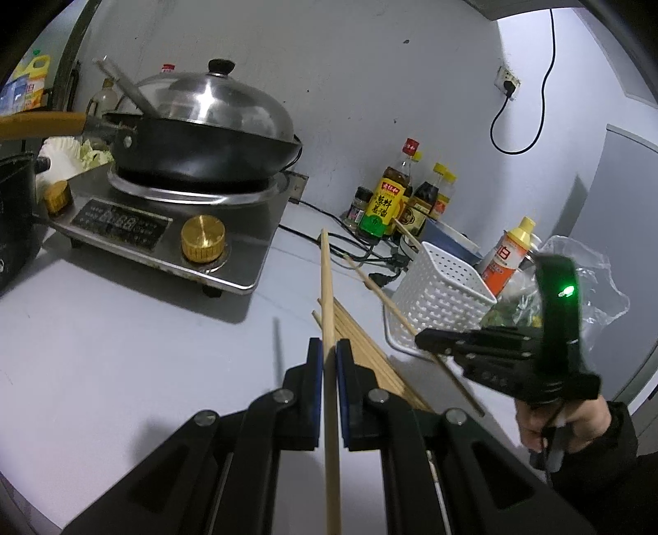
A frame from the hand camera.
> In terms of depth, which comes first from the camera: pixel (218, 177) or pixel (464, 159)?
Pixel (218, 177).
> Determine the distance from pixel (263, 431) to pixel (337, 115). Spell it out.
Sixty-four centimetres.
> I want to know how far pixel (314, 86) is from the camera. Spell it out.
Forty-seven centimetres.
